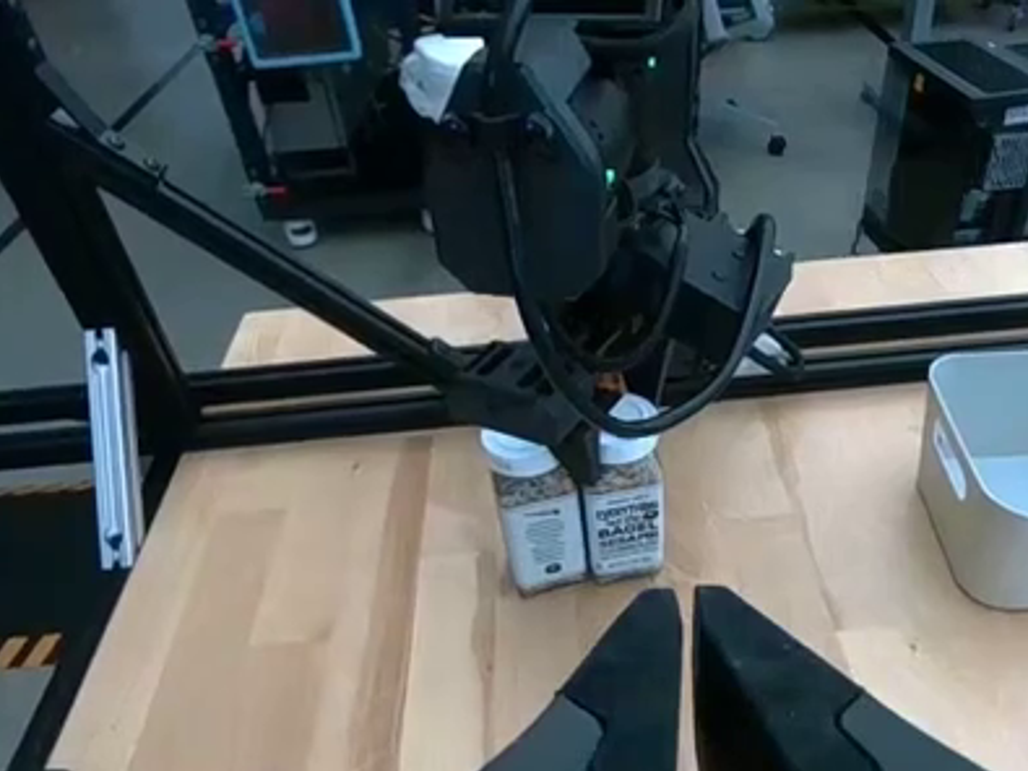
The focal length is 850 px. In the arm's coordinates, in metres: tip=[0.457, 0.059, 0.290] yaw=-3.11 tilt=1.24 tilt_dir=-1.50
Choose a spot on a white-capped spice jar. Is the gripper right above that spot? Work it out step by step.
White-capped spice jar: at (534, 490)
Where the gripper would land: below the picture
Offset right in the picture ~ -0.069 m
Offset up in the picture ~ 0.259 m
Picture right, in the arm's axes = (cos(yaw), sin(yaw)) = (cos(-3.11), sin(-3.11)) = (-1.000, -0.032)
Picture up, in the arm's axes = (-sin(yaw), cos(yaw)) = (0.032, -1.000)
Move = offset right * picture right + offset up * picture up = -0.069 * (-1.000, -0.032) + 0.259 * (0.032, -1.000) = (0.077, -0.257) m
Target = tip + move = (0.457, 0.059) + (0.077, -0.257) = (0.534, -0.198) m
Distance to move = sqrt(0.077**2 + (-0.257)**2) = 0.268 m
Lined up (within 0.02 m)? 0.268 >= 0.02, so no
